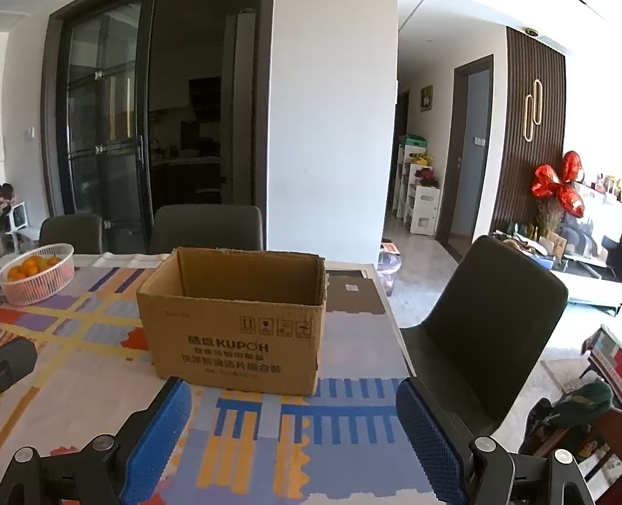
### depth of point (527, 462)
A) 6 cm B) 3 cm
A

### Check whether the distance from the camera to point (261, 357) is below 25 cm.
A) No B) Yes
A

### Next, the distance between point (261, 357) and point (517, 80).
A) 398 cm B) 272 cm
B

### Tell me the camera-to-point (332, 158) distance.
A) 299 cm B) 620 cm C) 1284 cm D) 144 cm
D

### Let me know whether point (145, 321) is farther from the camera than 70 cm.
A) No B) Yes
A

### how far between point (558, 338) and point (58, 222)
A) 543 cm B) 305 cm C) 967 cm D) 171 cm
B

